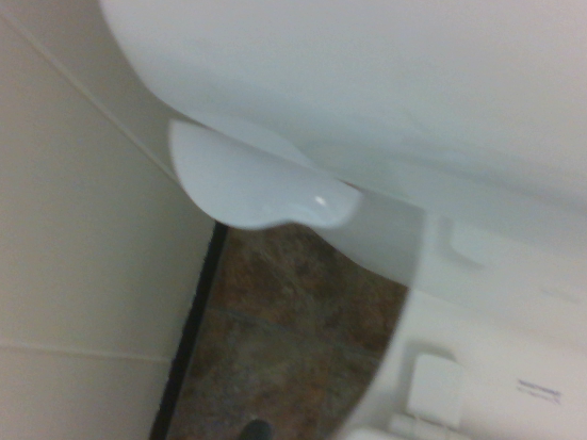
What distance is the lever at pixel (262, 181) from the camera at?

Around 23 centimetres.

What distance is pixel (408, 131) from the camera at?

Around 17 centimetres.

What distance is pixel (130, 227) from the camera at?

Around 58 centimetres.

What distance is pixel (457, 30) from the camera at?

Around 15 centimetres.

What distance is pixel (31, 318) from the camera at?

Around 46 centimetres.

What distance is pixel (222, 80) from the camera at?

Around 18 centimetres.

